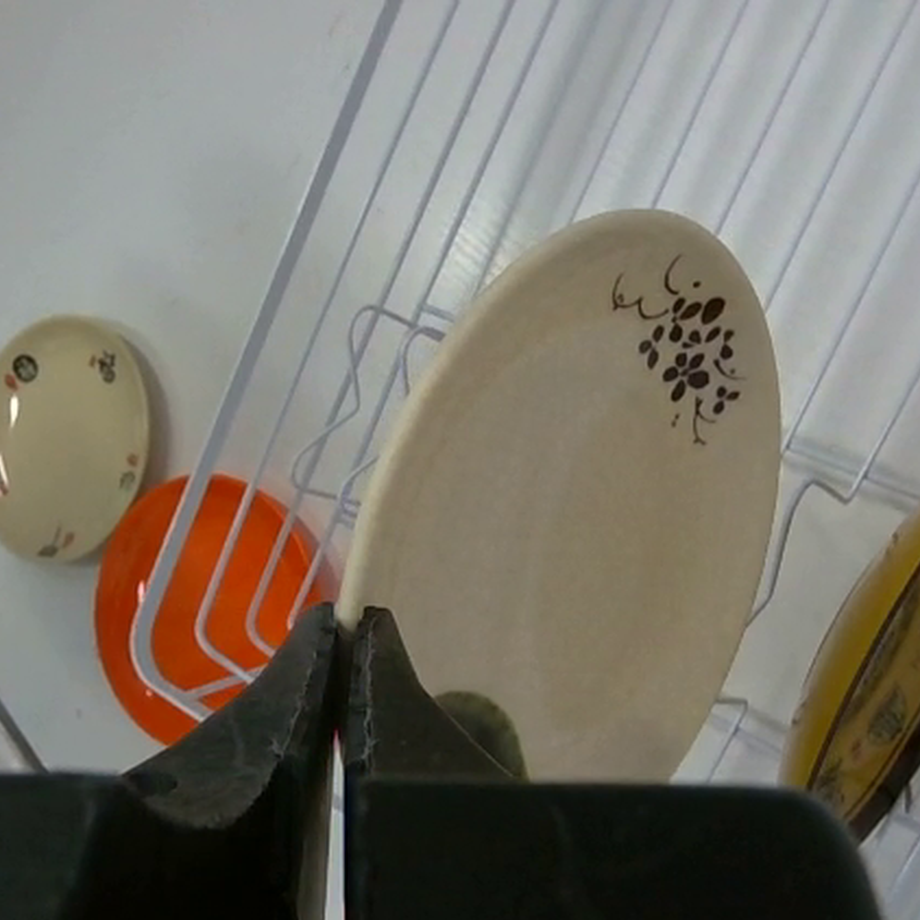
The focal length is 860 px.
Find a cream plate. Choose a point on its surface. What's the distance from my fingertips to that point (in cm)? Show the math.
Where the fingertips would meet: at (351, 625), depth: about 14.9 cm
Cream plate: at (565, 528), depth: about 18.8 cm
Forward = object depth - fingertip depth = 18.8 - 14.9 = 3.9 cm
Right of the fingertips: about 4.6 cm
Down from the fingertips: about -1.6 cm
Distance = sqrt(forward^2 + right^2 + down^2) = sqrt(3.9^2 + 4.6^2 + (-1.6)^2) = 6.2 cm
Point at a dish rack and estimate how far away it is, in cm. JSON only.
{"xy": [866, 147], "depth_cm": 33.3}
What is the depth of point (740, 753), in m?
0.35
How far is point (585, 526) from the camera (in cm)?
19.0
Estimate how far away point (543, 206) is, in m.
0.39
